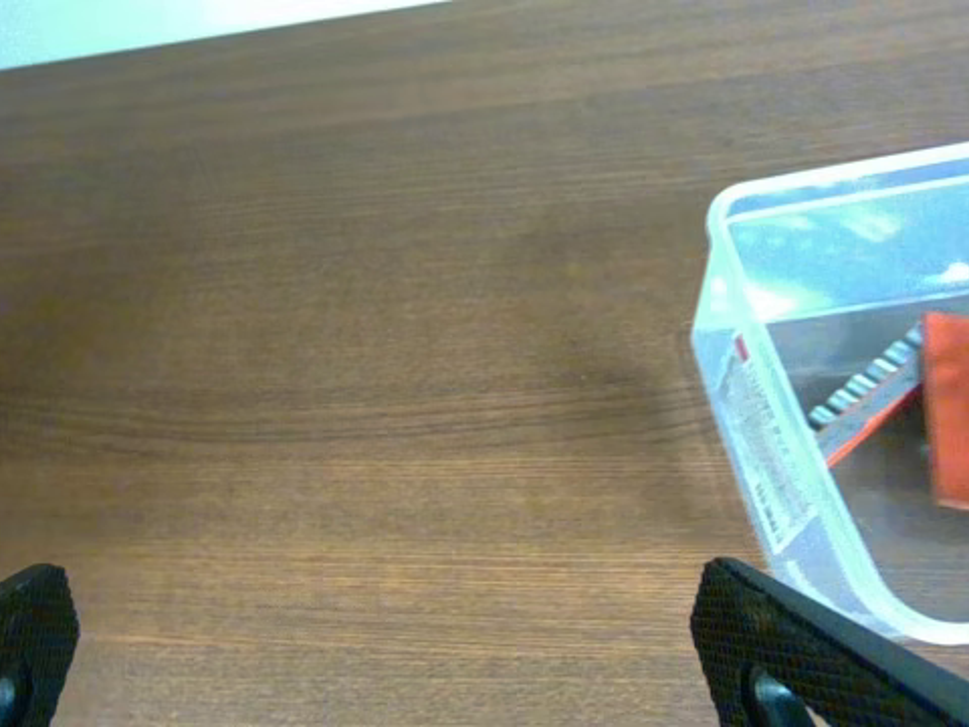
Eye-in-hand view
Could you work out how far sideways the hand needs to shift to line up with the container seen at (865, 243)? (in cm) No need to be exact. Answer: right 22
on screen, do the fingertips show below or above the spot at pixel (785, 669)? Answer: above
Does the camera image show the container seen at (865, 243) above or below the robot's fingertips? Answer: above
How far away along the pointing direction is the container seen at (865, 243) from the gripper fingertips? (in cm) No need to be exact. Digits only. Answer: 23
